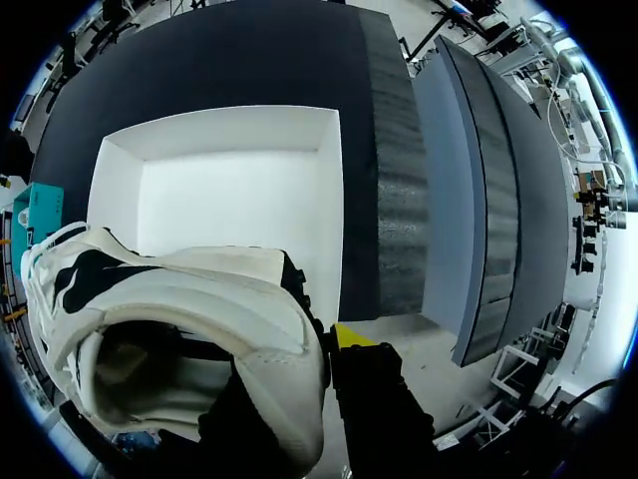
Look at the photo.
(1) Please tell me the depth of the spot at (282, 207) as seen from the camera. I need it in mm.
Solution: It's 354 mm away.
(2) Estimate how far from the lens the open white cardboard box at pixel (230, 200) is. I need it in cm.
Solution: Depth: 34.0 cm.
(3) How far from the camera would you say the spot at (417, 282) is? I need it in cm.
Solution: Estimated at 40.9 cm.
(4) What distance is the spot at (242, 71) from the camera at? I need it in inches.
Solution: 12.8 in.
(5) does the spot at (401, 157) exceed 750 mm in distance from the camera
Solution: no
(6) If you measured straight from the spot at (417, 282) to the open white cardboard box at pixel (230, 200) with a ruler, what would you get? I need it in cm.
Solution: Straight line: 40.3 cm.
